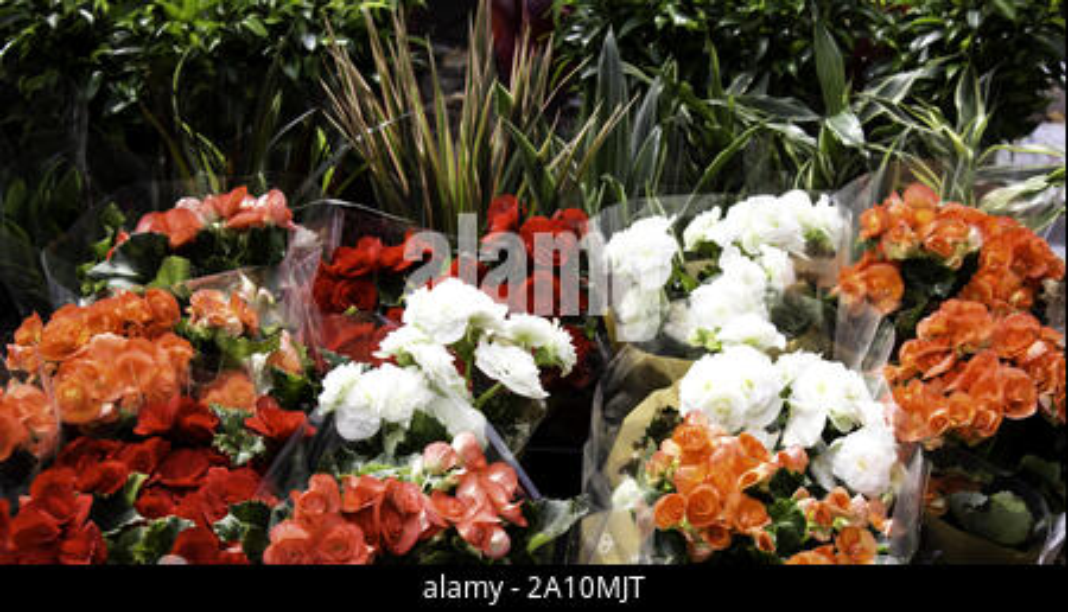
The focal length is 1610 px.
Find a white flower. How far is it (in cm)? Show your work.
Pixel: (452, 309)
Edges: (404, 311), (506, 309)
Size in pixels = sqrt((506 - 404)^2 + (311 - 309)^2) = 102 px
Actual size: about 8.6 cm
Depth = focal length * actual size / size in pixels = 1610 * 8.6 / 102 = 135.7 cm
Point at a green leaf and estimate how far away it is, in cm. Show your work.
Pixel: (829, 69)
Edges: (819, 20), (836, 112)
Size in pixels = sqrt((836 - 819)^2 + (112 - 20)^2) = 94 px
Actual size: about 11.6 cm
Depth = focal length * actual size / size in pixels = 1610 * 11.6 / 94 = 198.7 cm
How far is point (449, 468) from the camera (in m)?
1.219
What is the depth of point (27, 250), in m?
1.827
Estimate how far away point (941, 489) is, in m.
1.356
